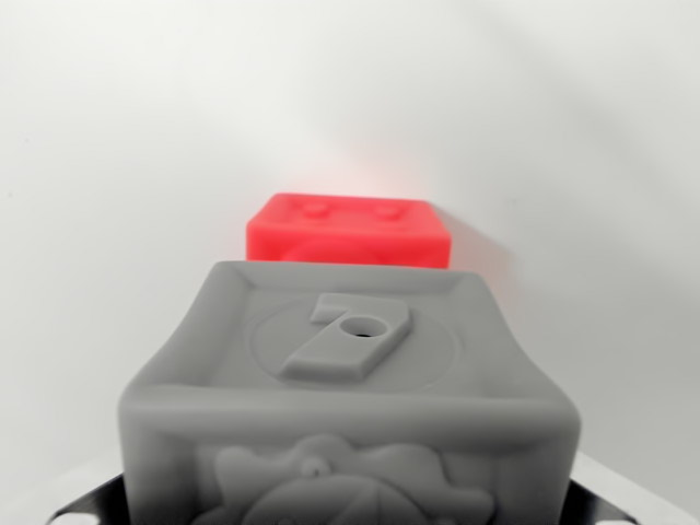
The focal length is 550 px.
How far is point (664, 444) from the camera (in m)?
0.220
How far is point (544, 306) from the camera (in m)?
0.203
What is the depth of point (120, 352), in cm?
20.7
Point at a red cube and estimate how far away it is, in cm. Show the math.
Pixel: (312, 229)
Edge pixels: (247, 225), (448, 234)
Size in the image = √((448 − 247)² + (234 − 225)²) = 201 px
Physical size ≈ 5.2 cm
Depth = focal length × physical size ÷ size in the image = 550 × 5.2 ÷ 201 = 14.2 cm
